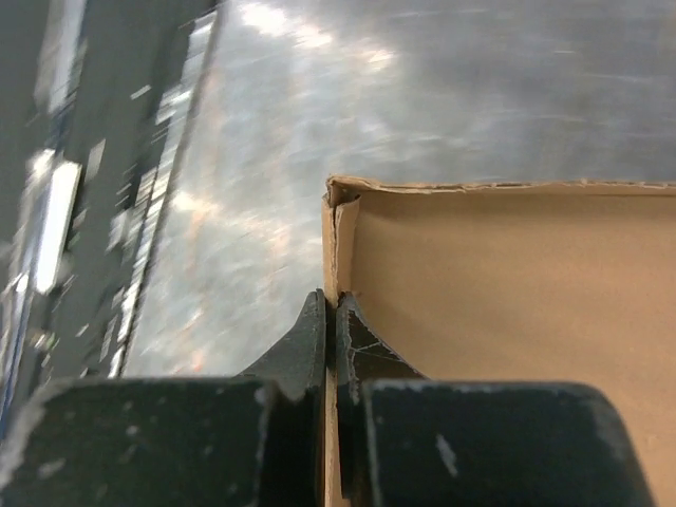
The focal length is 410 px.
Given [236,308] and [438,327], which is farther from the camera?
[236,308]

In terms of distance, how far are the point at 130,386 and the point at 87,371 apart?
9.46 inches

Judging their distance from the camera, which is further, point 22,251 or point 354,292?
point 22,251

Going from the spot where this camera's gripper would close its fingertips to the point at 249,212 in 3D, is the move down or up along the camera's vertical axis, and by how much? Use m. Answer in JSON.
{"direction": "up", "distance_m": 0.037}

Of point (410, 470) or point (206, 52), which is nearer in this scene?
point (410, 470)

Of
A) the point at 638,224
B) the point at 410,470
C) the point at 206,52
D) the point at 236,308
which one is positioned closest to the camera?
the point at 410,470

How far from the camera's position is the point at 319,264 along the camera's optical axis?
0.200 m

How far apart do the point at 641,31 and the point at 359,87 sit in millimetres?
113

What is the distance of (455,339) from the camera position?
18.7cm

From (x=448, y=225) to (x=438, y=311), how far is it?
0.039m

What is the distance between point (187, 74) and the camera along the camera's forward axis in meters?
0.191

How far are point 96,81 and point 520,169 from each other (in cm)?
20.2

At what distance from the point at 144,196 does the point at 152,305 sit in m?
0.057

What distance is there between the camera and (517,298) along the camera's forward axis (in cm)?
18.0

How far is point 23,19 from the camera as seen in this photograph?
0.632 ft

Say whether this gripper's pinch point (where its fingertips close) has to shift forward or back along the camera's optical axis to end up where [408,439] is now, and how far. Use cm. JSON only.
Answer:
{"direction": "back", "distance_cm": 11.8}

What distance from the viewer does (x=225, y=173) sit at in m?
0.198

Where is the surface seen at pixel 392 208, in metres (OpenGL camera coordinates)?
(0.024, 0.020, -0.179)

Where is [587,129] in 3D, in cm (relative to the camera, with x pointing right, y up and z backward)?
(10.5, 5.3, -17.1)

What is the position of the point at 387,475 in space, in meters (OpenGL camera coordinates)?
(0.004, -0.017, -0.031)

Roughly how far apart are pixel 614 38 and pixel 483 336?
0.437ft

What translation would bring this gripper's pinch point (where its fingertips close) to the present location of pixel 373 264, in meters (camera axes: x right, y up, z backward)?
(0.018, 0.012, -0.036)

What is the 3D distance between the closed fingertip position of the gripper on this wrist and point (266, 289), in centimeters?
6.6

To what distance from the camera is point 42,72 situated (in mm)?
199

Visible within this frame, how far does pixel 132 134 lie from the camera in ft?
0.657

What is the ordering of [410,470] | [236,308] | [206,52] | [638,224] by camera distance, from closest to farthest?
[410,470] → [638,224] → [206,52] → [236,308]

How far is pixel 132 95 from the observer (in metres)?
0.197
